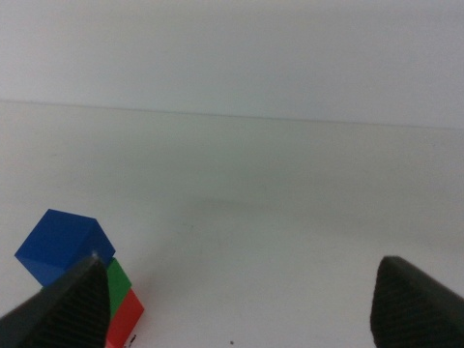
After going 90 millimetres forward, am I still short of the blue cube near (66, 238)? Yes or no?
Yes.
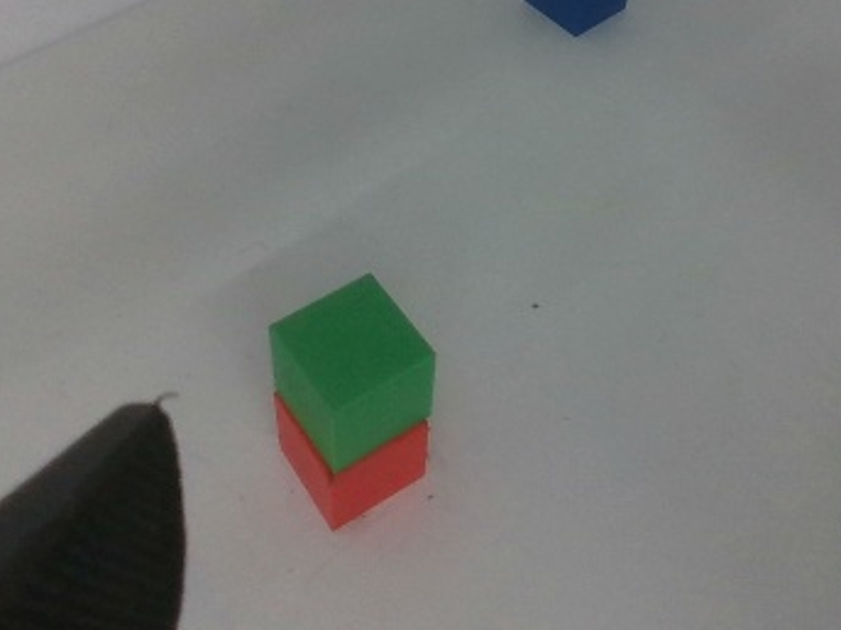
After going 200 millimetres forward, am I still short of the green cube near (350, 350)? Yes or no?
Yes.
